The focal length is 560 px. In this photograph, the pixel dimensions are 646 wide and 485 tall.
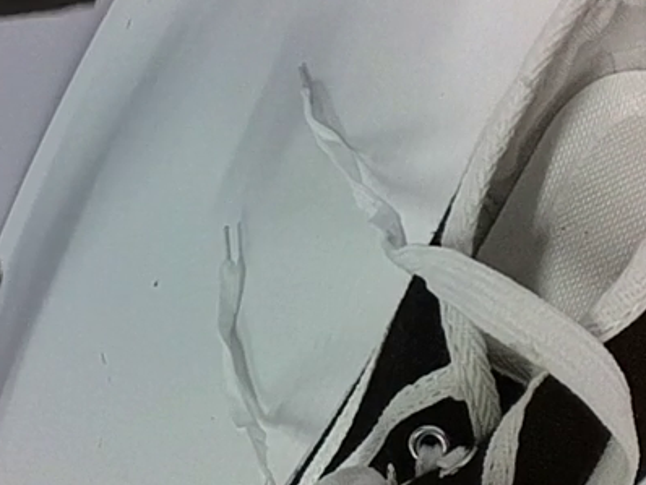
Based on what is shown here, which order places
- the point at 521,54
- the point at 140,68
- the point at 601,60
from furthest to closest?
the point at 140,68 → the point at 521,54 → the point at 601,60

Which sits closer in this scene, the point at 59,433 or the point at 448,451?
the point at 448,451

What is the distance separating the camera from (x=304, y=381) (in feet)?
0.695

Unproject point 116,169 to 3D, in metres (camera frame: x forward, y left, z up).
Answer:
(0.382, 0.149, 0.053)

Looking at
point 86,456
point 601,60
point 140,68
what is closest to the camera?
point 601,60

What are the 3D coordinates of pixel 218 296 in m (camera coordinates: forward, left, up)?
(0.260, 0.049, -0.025)

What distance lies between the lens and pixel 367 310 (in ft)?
0.670

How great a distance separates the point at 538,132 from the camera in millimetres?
124

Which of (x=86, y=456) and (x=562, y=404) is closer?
(x=562, y=404)

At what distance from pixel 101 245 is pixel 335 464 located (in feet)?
0.899

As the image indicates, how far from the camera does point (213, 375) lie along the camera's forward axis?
0.245m

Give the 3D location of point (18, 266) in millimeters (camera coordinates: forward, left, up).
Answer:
(459, 278, -24)

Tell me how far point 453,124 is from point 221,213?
0.130 metres

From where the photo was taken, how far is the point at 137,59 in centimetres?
43.0

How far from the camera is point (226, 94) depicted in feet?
1.033

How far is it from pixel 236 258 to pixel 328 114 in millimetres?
80

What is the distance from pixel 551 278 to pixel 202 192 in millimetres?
210

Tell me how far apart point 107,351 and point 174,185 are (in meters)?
0.107

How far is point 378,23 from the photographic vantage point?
250 mm

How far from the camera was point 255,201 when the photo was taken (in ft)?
0.873

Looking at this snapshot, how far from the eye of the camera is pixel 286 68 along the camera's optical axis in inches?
11.21

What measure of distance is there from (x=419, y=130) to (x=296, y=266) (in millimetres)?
76

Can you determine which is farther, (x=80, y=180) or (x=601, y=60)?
(x=80, y=180)
